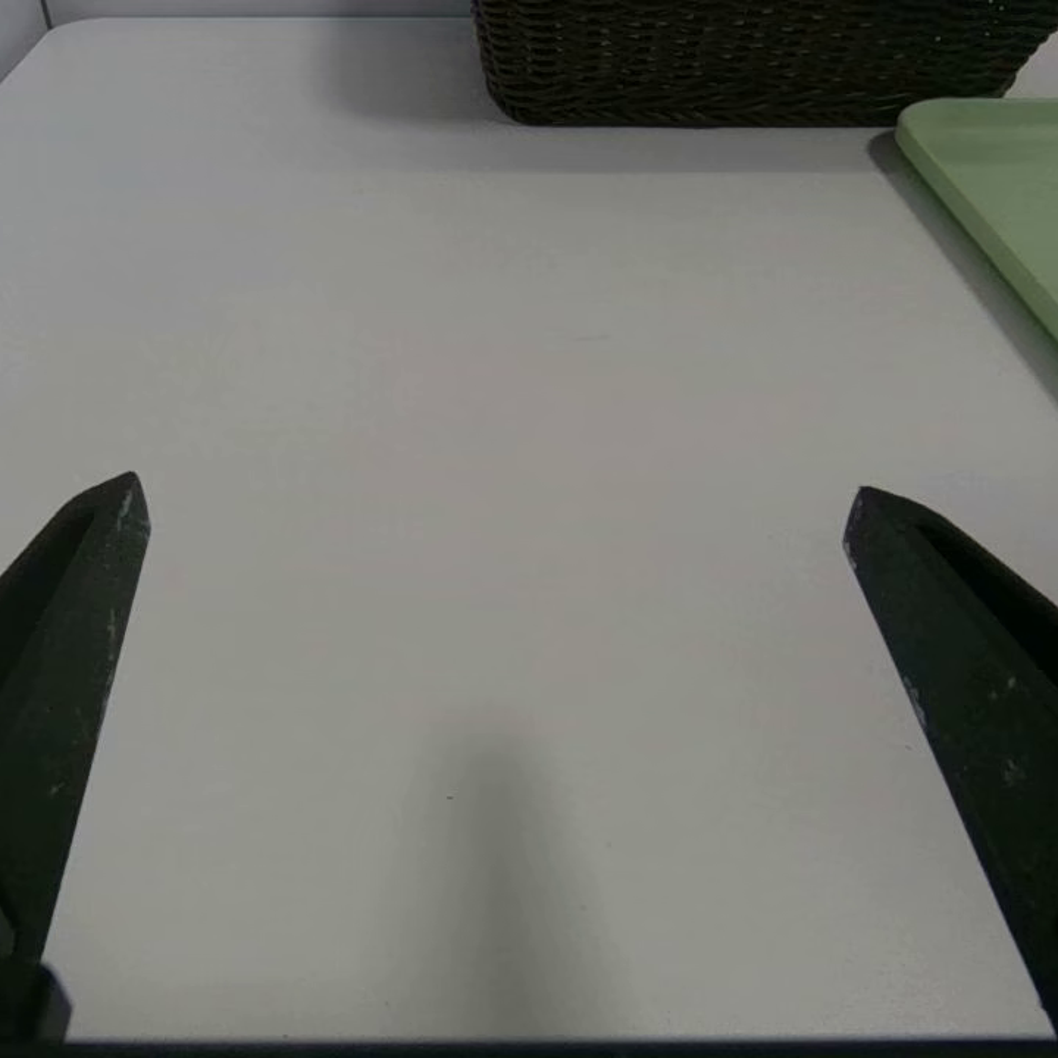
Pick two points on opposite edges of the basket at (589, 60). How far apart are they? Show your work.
Actual size ≈ 23.6 cm
Opposite edges: (482, 63), (1023, 63)
Size in pixels = 1023 − 482 = 541 px
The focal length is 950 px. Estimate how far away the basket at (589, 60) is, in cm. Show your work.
Depth = focal length × actual size ÷ size in pixels = 950 × 23.6 ÷ 541 = 41.4 cm
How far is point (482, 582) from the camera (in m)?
0.237
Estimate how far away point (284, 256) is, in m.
0.354
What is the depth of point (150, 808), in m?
0.193
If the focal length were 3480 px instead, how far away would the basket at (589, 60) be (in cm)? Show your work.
Depth = focal length × actual size ÷ size in pixels = 3480 × 23.6 ÷ 541 = 151.8 cm
